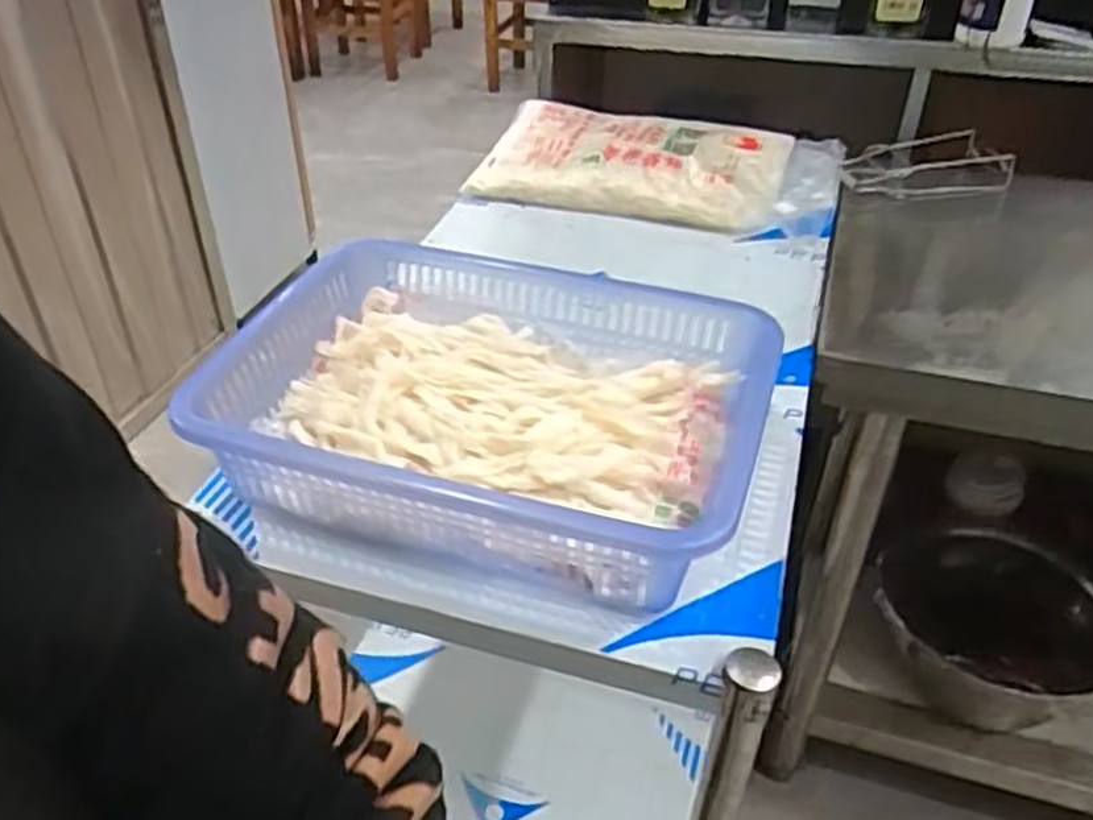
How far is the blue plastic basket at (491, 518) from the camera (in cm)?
69.6
